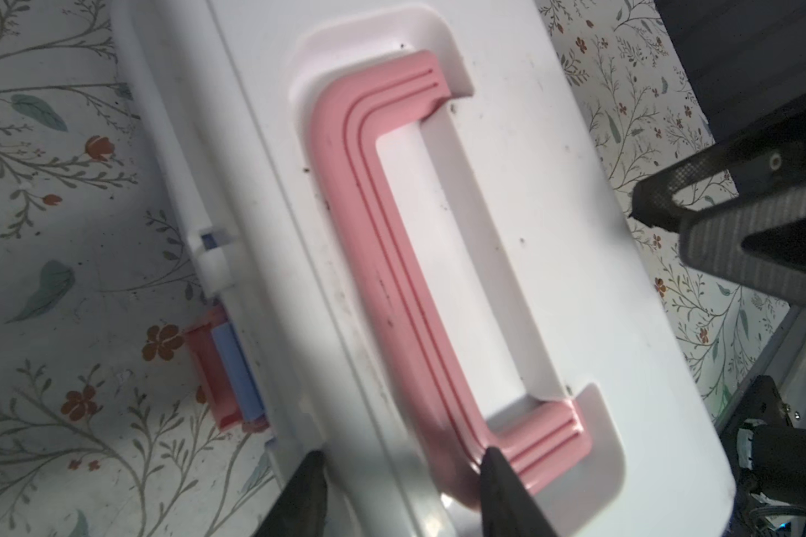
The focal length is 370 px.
Input: What is the forward (approach-axis) distance from the jaw tips to the pink latch seen at (392, 93)?
Output: Approx. 5.4 centimeters.
Input: Aligning with the pink latch seen at (392, 93). Lateral correction? Vertical correction?
Output: Left: 0.1 centimeters, up: 7.9 centimeters.
